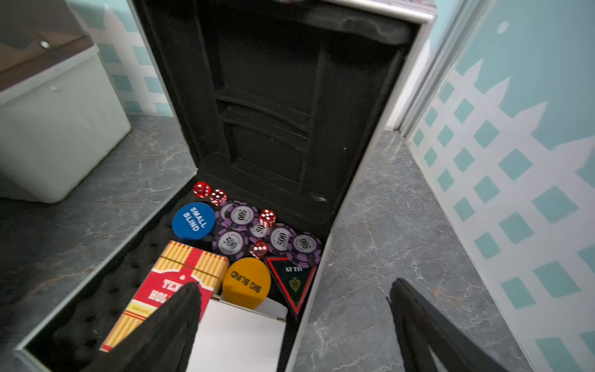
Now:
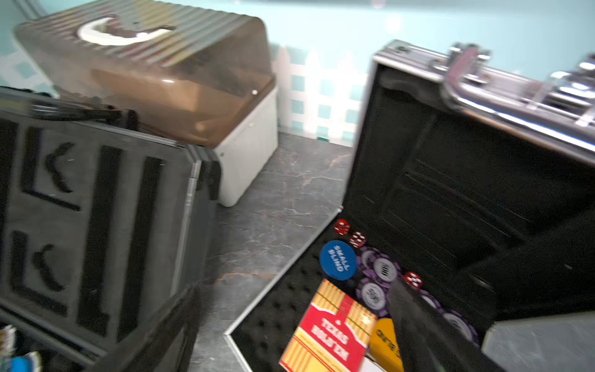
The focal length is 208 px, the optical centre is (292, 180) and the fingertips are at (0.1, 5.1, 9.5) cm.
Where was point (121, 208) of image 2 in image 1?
out of view
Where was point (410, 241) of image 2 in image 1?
[261, 182]
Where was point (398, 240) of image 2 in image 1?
[251, 183]
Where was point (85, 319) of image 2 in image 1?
out of view
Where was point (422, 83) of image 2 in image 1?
out of view
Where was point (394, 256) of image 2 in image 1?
[250, 201]
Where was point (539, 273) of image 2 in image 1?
[338, 167]
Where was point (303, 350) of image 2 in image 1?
[134, 321]
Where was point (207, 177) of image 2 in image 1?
out of view
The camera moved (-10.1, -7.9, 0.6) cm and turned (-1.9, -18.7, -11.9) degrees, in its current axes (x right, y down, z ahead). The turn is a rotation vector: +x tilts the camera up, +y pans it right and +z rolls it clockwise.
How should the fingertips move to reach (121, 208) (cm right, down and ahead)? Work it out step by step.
In image 1: out of view, so can't triangulate
Depth by eye ≈ 20.7 cm
Right of the camera ≈ -17.1 cm
Down from the camera ≈ 2.6 cm
Offset = (right, down, depth) - fingertips = (-17.1, 2.6, 20.7) - (0.1, 5.1, 9.5) = (-17.2, -2.5, 11.2) cm
Between the fingers? no
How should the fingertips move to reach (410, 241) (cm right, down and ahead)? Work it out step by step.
In image 1: (261, 182)
Lens distortion: small
With the camera's turn undone = (261, 182) rotated by (1.9, 18.7, 11.9) degrees = (330, 176)
Shift in x = 330 - 410 = -80 px
Pixels from centre = 330 - 292 = 38 px
Depth = (focal length * move right - pixels from centre * move ahead) / shift = (208 * (-10.1) - 38 * 0.6) / (-80) = (-2100.8 - 22.8) / (-80) = -2123.6 / (-80) = 26.5 cm
Right of the camera ≈ 15.0 cm
Down from the camera ≈ 7.3 cm
Offset = (right, down, depth) - fingertips = (15.0, 7.3, 26.5) - (0.1, 5.1, 9.5) = (14.9, 2.2, 17.0) cm
Between the fingers? no
